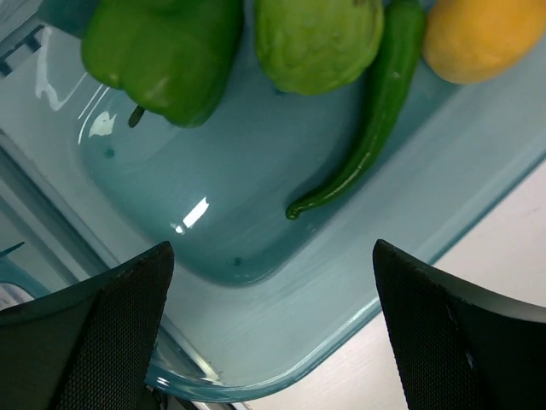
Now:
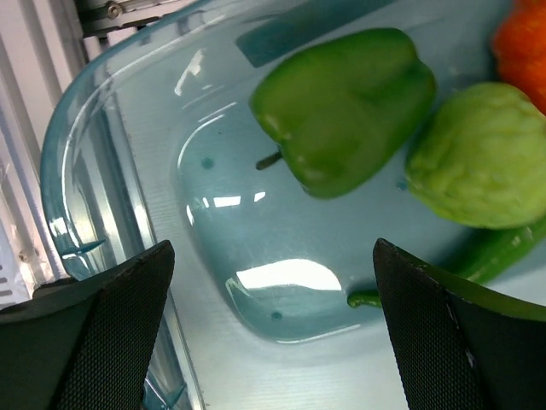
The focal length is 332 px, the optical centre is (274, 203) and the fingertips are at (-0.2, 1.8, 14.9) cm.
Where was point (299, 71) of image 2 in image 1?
[100, 16]
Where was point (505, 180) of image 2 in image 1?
[311, 23]
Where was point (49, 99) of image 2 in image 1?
out of view
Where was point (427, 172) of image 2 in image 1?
[268, 57]
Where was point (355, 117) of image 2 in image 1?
[165, 33]
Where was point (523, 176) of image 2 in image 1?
[322, 10]
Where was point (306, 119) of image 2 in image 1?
[126, 54]
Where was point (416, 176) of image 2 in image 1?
[265, 67]
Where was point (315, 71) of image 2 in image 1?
[113, 10]
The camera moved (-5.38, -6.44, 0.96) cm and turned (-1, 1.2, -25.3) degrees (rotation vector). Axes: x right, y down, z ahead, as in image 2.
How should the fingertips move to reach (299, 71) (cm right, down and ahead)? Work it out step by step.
Same point in image 1: (100, 16)
Lens distortion: small
Without the rotation = (100, 16) rotated by (1, -1.2, 25.3) degrees = (190, -53)
Parallax in y = -53 - 71 = -124 px
Pixels from centre = -53 - 203 = -256 px
Depth = (focal length · move down - pixels from centre · move ahead) / parallax = (332 · (-6.44) - (-256) · 0.96) / (-124) = (-2138.08 - (-245.76)) / (-124) = -1892.32 / (-124) = 15.3 cm
Right of the camera = (x - centre x) · depth / focal length = (299 - 274) · 15.3 / 332 = 1.2 cm
Down from the camera = (y - centre y) · depth / focal length = (71 - 203) · 15.3 / 332 = -6.1 cm
Offset = (right, down, depth) - fingertips = (1.2, -6.1, 15.3) - (-0.2, 1.8, 14.9) = (1.4, -7.9, 0.4) cm
Between the fingers? no
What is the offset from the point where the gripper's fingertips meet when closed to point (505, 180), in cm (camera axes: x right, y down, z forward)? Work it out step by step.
Same point in image 1: (311, 23)
Lens distortion: small
Without the rotation = (311, 23) rotated by (1, -1.2, 25.3) degrees = (379, 48)
Parallax in y = 48 - 180 = -132 px
Pixels from centre = 48 - 203 = -155 px
Depth = (focal length · move down - pixels from centre · move ahead) / parallax = (332 · (-6.44) - (-155) · 0.96) / (-132) = (-2138.08 - (-148.8)) / (-132) = -1989.28 / (-132) = 15.1 cm
Right of the camera ≈ 10.7 cm
Down from the camera ≈ -1.0 cm
Offset = (right, down, depth) - fingertips = (10.7, -1.0, 15.1) - (-0.2, 1.8, 14.9) = (10.9, -2.8, 0.2) cm
Between the fingers? no
